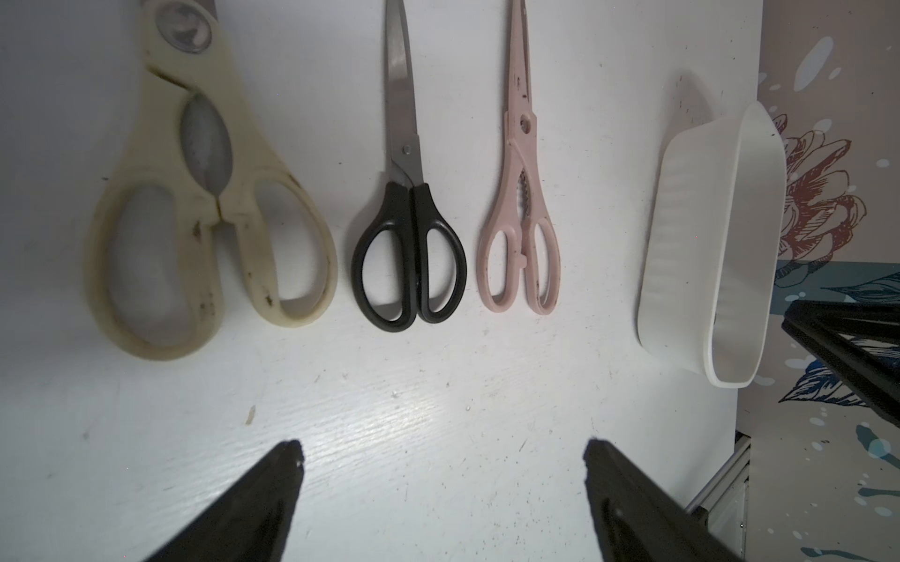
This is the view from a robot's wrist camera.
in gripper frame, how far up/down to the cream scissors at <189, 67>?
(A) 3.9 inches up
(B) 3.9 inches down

(A)

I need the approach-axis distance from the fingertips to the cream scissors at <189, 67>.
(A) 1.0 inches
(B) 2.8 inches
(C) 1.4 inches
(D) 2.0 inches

(B)

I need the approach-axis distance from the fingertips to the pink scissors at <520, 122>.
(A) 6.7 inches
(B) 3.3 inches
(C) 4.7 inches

(A)

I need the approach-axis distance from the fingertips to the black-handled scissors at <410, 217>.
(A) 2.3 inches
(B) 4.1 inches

(B)

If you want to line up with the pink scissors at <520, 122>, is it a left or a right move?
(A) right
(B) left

(A)

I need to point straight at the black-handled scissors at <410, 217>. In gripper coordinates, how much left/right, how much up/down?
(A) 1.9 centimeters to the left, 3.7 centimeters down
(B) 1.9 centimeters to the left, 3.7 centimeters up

(B)

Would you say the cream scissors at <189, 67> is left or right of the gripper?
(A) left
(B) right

(A)

